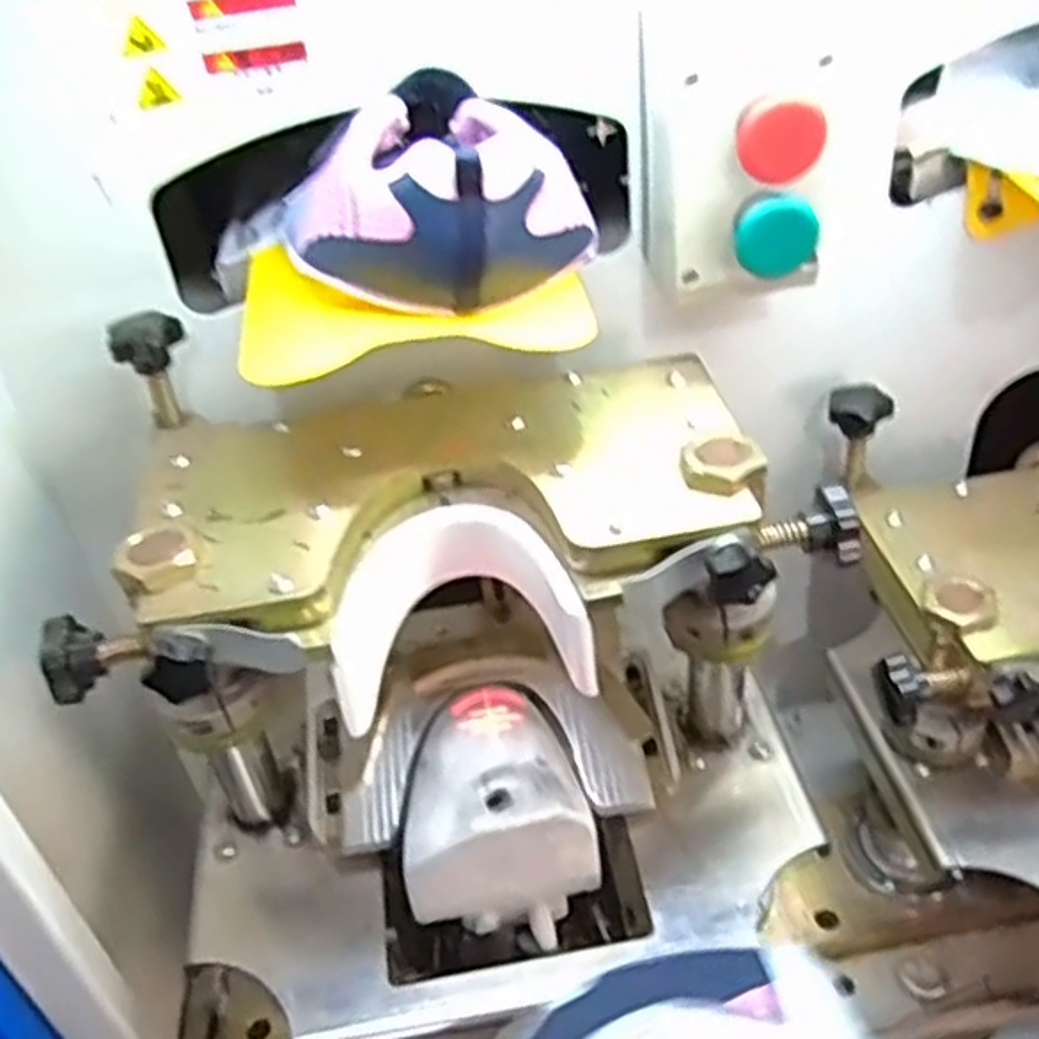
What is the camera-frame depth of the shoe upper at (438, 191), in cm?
46.2
